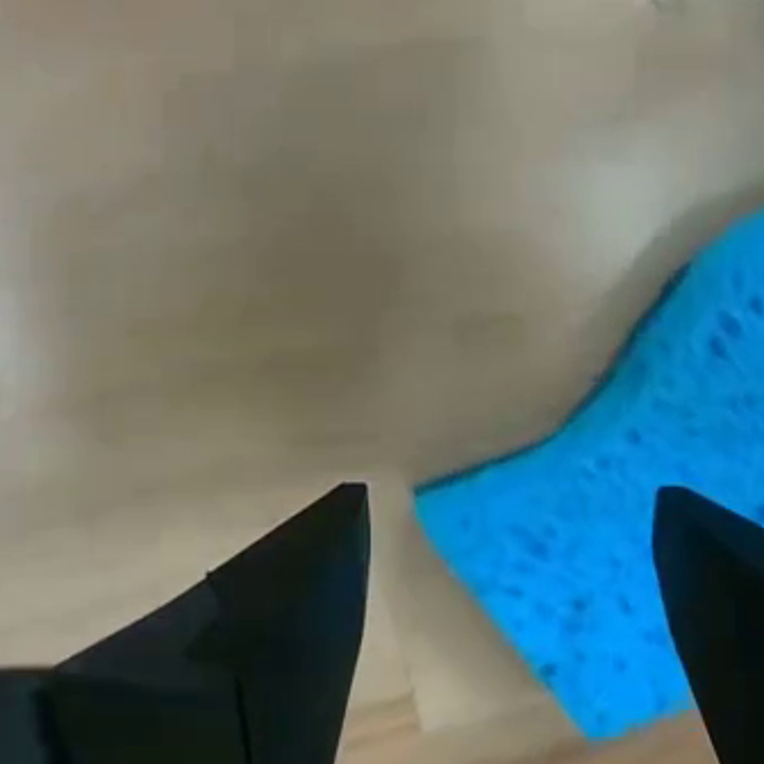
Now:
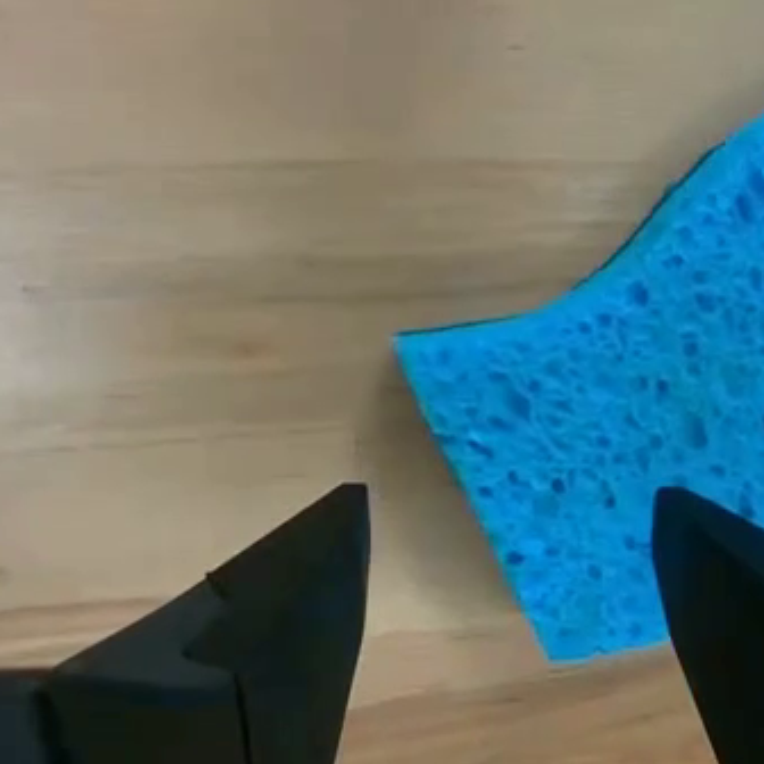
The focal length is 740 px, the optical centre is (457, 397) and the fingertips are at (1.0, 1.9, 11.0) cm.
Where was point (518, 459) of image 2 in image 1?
[543, 593]
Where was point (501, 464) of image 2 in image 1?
[529, 600]
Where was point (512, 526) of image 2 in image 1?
[544, 645]
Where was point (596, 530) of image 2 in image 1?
[618, 634]
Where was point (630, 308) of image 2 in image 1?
[627, 448]
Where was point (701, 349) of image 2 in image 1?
[692, 471]
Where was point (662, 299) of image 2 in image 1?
[654, 437]
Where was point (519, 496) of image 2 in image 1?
[547, 621]
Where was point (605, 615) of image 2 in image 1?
[633, 696]
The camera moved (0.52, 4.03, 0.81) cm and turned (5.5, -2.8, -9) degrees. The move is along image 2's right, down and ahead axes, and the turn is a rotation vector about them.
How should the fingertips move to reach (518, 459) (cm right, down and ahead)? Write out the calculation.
In image 1: (543, 593)
Lens distortion: small
With the camera's turn undone = (543, 593) rotated by (-5.5, 2.8, 9) degrees = (544, 687)
Shift in y = 687 − 459 = 228 px
Pixels from centre = 687 − 397 = 290 px
Depth = (focal length × move down − pixels from centre × move ahead) / shift = (740 × 4.03 − 290 × 0.81) / 228 = (2982.2 − 234.9) / 228 = 2747.3 / 228 = 12.0 cm
Right of the camera = (x − centre x) × depth / focal length = (518 − 457) × 12.0 / 740 = 1.0 cm
Down from the camera = (y − centre y) × depth / focal length = (459 − 397) × 12.0 / 740 = 1.0 cm
From the fingertips = (right, down, depth) − fingertips = (1.0, 1.0, 12.0) − (1.0, 1.9, 11.0) = (0.0, -0.9, 1.0) cm
If I closed now, would that point be between the fingertips? maybe
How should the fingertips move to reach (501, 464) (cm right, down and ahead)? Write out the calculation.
In image 1: (529, 600)
Lens distortion: small
With the camera's turn undone = (529, 600) rotated by (-5.5, 2.8, 9) degrees = (529, 692)
Shift in y = 692 − 464 = 228 px
Pixels from centre = 692 − 397 = 295 px
Depth = (focal length × move down − pixels from centre × move ahead) / shift = (740 × 4.03 − 295 × 0.81) / 228 = (2982.2 − 238.95) / 228 = 2743.25 / 228 = 12.0 cm
Right of the camera = (x − centre x) × depth / focal length = (501 − 457) × 12.0 / 740 = 0.7 cm
Down from the camera = (y − centre y) × depth / focal length = (464 − 397) × 12.0 / 740 = 1.1 cm
From the fingertips = (right, down, depth) − fingertips = (0.7, 1.1, 12.0) − (1.0, 1.9, 11.0) = (-0.3, -0.8, 1.0) cm
If I closed now, would that point be between the fingertips? maybe
